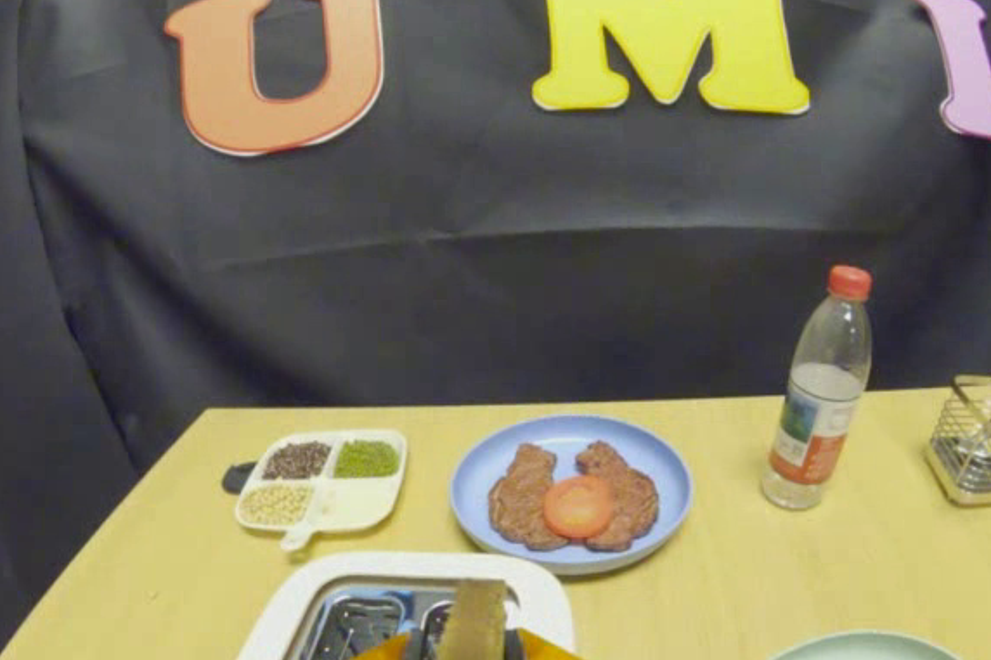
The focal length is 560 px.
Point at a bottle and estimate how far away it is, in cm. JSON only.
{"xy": [827, 385], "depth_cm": 37.3}
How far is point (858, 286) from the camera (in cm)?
33.3
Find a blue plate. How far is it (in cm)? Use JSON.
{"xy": [565, 432], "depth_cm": 56.8}
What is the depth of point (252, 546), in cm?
45.8
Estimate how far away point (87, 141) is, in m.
0.585
